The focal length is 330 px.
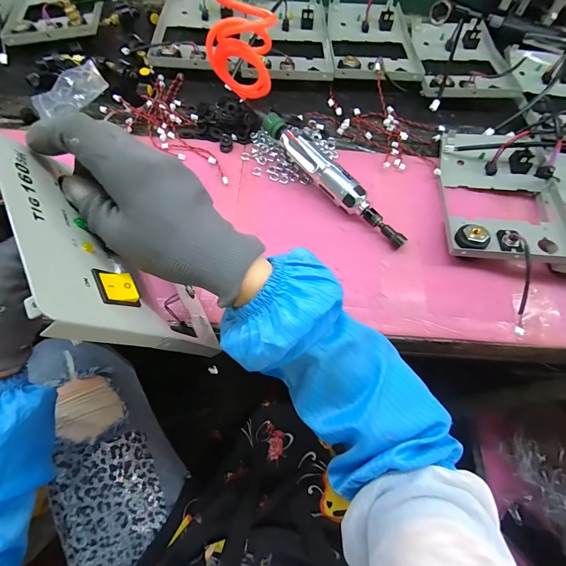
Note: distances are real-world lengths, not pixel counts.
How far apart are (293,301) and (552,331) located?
367 millimetres

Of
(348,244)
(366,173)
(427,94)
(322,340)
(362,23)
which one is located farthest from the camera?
(362,23)

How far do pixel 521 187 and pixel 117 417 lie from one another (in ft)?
2.008

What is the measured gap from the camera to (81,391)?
0.387m

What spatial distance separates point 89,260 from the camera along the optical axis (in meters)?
0.206

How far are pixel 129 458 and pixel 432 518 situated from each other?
340 millimetres

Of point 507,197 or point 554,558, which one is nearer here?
point 507,197

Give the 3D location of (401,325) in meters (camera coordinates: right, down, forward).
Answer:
(0.142, 0.051, 0.398)

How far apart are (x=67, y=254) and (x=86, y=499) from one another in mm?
321

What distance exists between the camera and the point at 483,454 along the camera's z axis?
0.708 metres

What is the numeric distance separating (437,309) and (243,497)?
350 millimetres

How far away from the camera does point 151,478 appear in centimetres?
40.9

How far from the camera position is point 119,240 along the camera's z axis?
203 mm

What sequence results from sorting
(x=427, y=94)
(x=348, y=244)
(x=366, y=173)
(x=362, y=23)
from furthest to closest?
(x=362, y=23) → (x=427, y=94) → (x=366, y=173) → (x=348, y=244)

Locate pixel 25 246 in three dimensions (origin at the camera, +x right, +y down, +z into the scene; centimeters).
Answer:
(-13.2, -1.9, 17.0)

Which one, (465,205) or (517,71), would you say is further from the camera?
(517,71)

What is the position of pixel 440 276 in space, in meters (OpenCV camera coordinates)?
(0.199, -0.008, 0.419)

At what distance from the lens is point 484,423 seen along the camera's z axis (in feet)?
2.330

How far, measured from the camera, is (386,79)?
1.786 feet

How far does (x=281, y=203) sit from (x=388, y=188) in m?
0.155

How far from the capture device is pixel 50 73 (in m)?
0.544

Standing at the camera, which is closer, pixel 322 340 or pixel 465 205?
pixel 322 340

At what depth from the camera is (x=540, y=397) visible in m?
0.557
